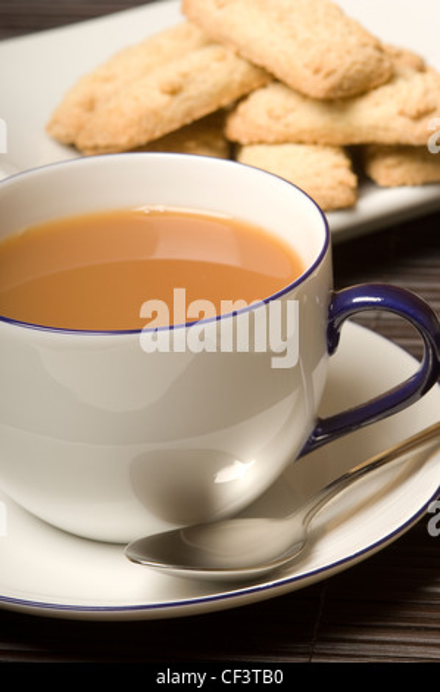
Prompt: distance from camera to the shortbread biscuit at 169,99? Measure in cm.
Response: Somewhere near 58.1 cm.

